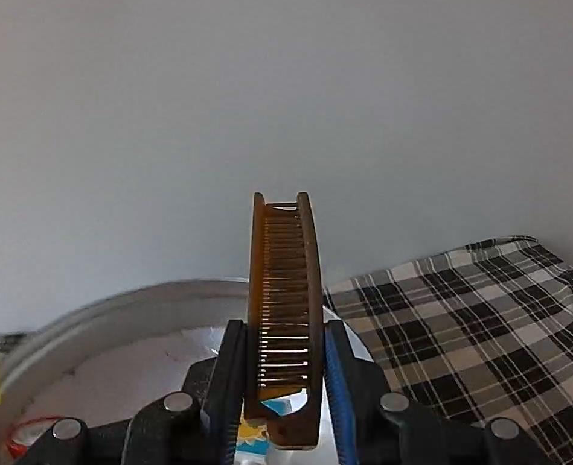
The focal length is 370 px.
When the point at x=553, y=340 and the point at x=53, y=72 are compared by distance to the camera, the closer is the point at x=553, y=340.
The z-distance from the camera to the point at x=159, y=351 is 26.4 cm.
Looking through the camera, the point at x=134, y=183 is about 31.9 cm away.
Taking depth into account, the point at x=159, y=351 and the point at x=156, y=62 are 24.4 cm apart.
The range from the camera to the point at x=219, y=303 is 28.3 cm.
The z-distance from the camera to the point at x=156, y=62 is 28.7 cm.
